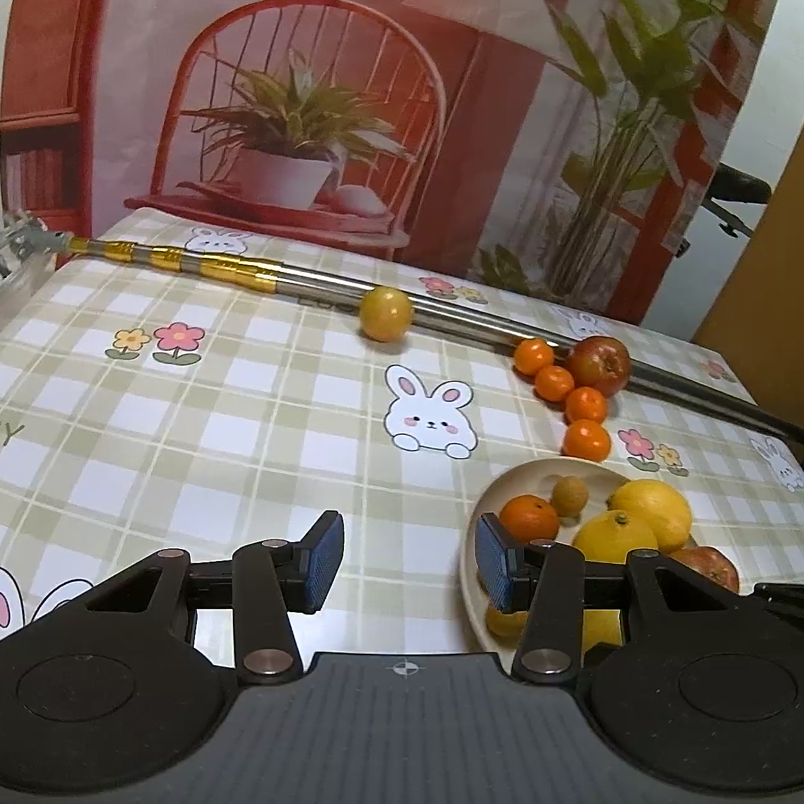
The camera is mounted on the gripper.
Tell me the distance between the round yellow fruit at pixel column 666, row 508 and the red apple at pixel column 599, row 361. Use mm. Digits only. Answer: 172
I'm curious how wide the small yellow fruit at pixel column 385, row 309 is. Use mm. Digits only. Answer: 45
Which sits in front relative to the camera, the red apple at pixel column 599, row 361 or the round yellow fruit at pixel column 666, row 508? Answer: round yellow fruit
